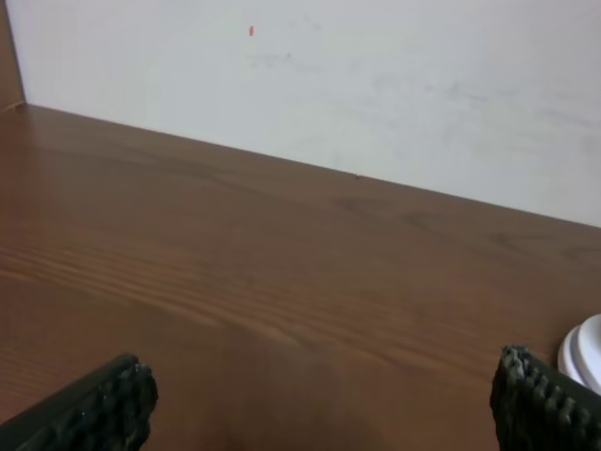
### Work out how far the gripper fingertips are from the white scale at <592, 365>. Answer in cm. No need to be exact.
Distance is 30 cm.

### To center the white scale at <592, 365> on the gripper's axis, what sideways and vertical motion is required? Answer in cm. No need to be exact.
It's 20 cm to the right and 15 cm down in the gripper's frame.

